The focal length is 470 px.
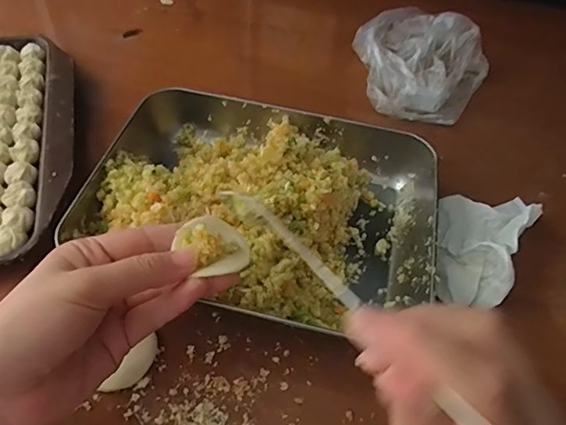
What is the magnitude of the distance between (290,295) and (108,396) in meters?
0.13

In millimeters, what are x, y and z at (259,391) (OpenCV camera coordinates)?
(-15, 115, 300)

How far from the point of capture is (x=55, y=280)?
224 mm

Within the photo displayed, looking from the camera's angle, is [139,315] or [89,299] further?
[139,315]

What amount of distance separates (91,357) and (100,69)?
376mm

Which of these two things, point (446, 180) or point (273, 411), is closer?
point (273, 411)

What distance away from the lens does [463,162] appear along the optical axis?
1.479 feet

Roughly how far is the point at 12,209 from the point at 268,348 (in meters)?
0.23

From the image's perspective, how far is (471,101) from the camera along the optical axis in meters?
0.51

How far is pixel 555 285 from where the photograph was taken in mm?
372

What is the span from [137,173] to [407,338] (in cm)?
25.6

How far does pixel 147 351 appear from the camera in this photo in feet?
1.00

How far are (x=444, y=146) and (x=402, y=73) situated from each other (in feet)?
0.28

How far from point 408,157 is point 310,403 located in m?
0.22

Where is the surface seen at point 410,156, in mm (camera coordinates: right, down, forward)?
(109, -48, 409)

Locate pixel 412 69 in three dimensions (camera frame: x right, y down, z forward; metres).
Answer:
(0.135, -0.150, 0.497)

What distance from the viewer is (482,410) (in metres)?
0.14

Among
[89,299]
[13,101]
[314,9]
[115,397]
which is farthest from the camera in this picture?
[314,9]

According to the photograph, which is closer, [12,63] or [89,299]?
[89,299]

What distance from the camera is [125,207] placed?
330 mm

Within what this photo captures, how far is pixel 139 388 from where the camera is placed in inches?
11.59

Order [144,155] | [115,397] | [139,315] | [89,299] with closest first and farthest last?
[89,299] → [139,315] → [115,397] → [144,155]

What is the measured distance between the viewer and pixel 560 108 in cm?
52.2
